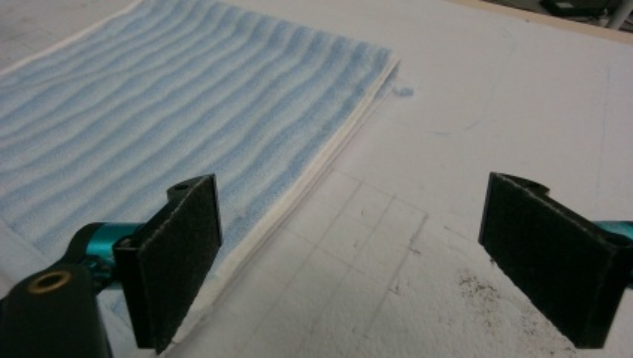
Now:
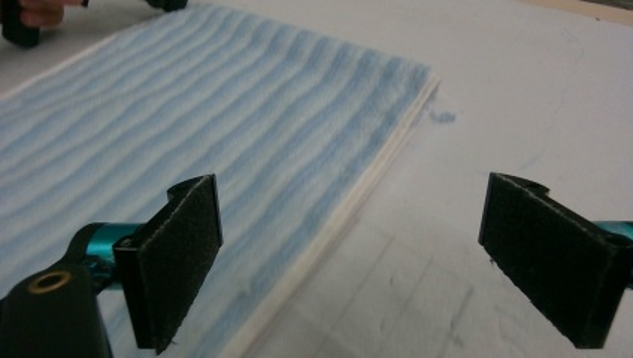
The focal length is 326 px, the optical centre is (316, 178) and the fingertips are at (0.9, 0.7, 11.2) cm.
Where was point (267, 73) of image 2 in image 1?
[252, 56]
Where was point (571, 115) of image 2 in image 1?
[505, 91]
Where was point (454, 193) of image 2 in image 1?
[413, 147]
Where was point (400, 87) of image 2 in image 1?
[367, 66]
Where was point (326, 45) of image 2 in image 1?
[303, 33]
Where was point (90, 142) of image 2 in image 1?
[90, 110]
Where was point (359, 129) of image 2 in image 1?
[332, 98]
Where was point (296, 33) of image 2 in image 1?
[276, 23]
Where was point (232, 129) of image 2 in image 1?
[221, 99]
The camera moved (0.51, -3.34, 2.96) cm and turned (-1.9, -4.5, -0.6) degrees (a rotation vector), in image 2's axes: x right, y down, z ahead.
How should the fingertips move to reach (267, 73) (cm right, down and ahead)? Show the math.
Match in image 1: (252, 56)
Lens distortion: small
Corrected for the turn = (252, 56) rotated by (1.9, 4.5, 0.6) degrees = (279, 45)
Disparity in y = 45 − 73 = -28 px
Pixels from centre = 45 − 178 = -133 px
Depth = (focal length × move down − pixels from centre × move ahead) / disparity = (326 × (-3.34) − (-133) × 2.96) / (-28) = (-1088.84 − (-393.68)) / (-28) = -695.16 / (-28) = 24.8 cm
Right of the camera = (x − centre x) × depth / focal length = (267 − 316) × 24.8 / 326 = -3.7 cm
Down from the camera = (y − centre y) × depth / focal length = (73 − 178) × 24.8 / 326 = -8.0 cm
Offset = (right, down, depth) − fingertips = (-3.7, -8.0, 24.8) − (0.9, 0.7, 11.2) = (-4.6, -8.7, 13.6) cm
Between the fingers? no
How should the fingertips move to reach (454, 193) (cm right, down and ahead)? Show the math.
Match in image 1: (413, 147)
Lens distortion: small
Corrected for the turn = (413, 147) rotated by (1.9, 4.5, 0.6) degrees = (442, 136)
Disparity in y = 136 − 193 = -57 px
Pixels from centre = 136 − 178 = -42 px
Depth = (focal length × move down − pixels from centre × move ahead) / disparity = (326 × (-3.34) − (-42) × 2.96) / (-57) = (-1088.84 − (-124.32)) / (-57) = -964.52 / (-57) = 16.9 cm
Right of the camera = (x − centre x) × depth / focal length = (454 − 316) × 16.9 / 326 = 7.2 cm
Down from the camera = (y − centre y) × depth / focal length = (193 − 178) × 16.9 / 326 = 0.8 cm
Offset = (right, down, depth) − fingertips = (7.2, 0.8, 16.9) − (0.9, 0.7, 11.2) = (6.3, 0.1, 5.7) cm
Between the fingers? no
